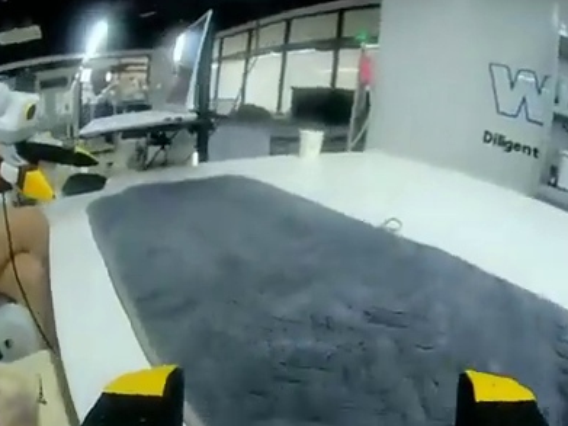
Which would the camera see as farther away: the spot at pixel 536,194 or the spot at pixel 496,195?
The spot at pixel 536,194.
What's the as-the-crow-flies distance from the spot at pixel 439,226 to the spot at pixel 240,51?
529.3 cm.
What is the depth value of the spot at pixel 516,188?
202.8 cm.
